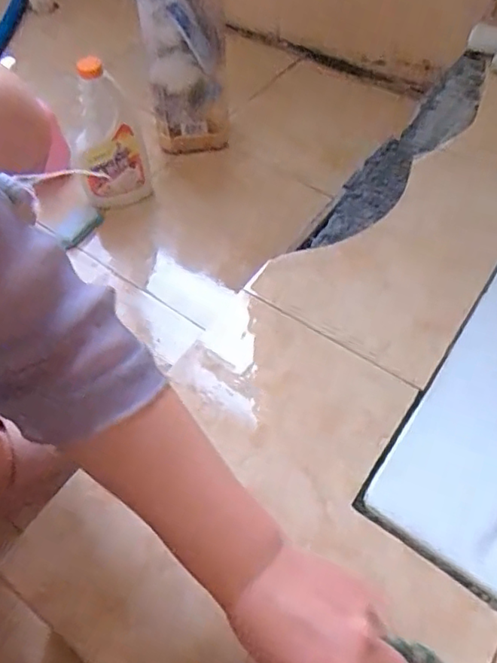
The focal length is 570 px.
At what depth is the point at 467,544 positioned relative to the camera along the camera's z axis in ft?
1.342

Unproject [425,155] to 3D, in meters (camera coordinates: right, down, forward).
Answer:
(0.202, -0.202, 0.646)

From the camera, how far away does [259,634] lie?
1.003 feet

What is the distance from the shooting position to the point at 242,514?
1.060 ft

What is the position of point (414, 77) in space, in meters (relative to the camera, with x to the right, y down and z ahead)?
(0.285, -0.437, 0.960)

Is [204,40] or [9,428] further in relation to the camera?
[204,40]

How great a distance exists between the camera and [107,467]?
0.327 metres

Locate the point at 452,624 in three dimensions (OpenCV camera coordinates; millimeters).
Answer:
(129, 186, 380)

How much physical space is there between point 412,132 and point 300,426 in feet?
1.419

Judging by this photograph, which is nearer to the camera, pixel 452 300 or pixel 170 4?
pixel 452 300

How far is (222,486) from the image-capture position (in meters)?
0.325

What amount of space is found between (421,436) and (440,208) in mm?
261

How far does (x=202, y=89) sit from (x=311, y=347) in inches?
19.47

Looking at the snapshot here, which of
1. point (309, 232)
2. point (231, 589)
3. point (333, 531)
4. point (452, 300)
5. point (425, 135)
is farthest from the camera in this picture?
point (425, 135)

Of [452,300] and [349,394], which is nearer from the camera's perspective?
[349,394]

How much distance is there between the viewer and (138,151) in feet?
2.524

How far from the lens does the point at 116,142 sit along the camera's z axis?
0.756 m

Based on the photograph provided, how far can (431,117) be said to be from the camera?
0.711 m

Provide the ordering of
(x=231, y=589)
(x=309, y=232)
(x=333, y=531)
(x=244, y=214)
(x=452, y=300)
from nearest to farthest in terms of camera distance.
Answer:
1. (x=231, y=589)
2. (x=333, y=531)
3. (x=452, y=300)
4. (x=309, y=232)
5. (x=244, y=214)

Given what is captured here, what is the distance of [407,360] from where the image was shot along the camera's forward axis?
1.615ft

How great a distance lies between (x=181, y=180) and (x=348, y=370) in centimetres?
47.3

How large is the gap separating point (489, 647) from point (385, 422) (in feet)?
0.513

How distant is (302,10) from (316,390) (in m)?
0.847
